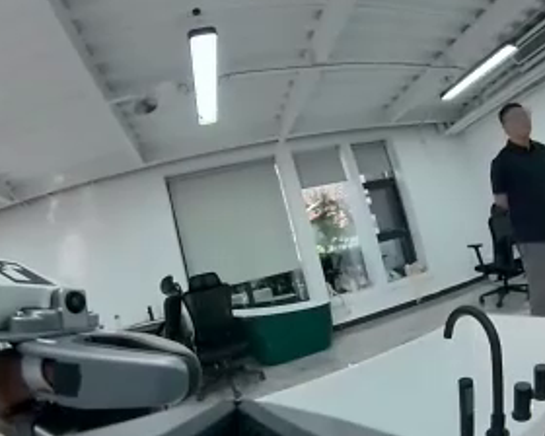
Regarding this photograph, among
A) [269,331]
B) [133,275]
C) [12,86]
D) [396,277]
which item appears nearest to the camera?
[12,86]

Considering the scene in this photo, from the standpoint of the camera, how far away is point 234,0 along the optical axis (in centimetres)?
183.0

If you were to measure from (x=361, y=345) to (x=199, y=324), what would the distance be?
1731 millimetres

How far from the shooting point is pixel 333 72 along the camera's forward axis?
2.993 m

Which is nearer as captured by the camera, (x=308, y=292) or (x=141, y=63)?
(x=141, y=63)

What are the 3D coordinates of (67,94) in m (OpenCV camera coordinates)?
(-1.658, -1.073, 2.028)

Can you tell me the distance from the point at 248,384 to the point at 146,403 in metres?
2.709

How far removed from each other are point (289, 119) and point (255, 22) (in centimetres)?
147.5

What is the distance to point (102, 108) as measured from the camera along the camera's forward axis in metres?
2.169

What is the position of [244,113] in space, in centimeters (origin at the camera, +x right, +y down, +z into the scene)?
(-31.8, -123.1, 338.9)

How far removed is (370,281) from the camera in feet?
13.263

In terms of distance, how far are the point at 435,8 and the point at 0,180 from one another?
487.6 centimetres

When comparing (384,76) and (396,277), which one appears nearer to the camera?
(384,76)

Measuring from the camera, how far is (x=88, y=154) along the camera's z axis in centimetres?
302.6

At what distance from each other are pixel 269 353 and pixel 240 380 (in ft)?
1.357

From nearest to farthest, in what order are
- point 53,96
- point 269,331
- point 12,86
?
point 12,86 < point 53,96 < point 269,331

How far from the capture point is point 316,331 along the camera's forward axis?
3033 mm

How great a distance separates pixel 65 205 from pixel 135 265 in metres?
1.267

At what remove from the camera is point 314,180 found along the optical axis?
413.7 centimetres

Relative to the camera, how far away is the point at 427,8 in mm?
2232

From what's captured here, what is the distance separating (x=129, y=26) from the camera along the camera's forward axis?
1.716 meters

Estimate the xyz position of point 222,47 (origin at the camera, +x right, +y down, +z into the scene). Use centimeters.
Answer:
(-38.6, -142.1, 227.1)

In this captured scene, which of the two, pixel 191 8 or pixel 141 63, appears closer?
pixel 191 8
